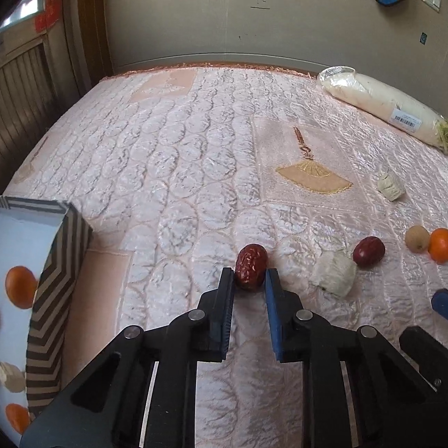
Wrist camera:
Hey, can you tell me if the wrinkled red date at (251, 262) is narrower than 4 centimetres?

Yes

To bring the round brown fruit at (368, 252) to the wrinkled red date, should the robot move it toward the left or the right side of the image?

Left

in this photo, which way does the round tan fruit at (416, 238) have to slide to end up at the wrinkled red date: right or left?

Left

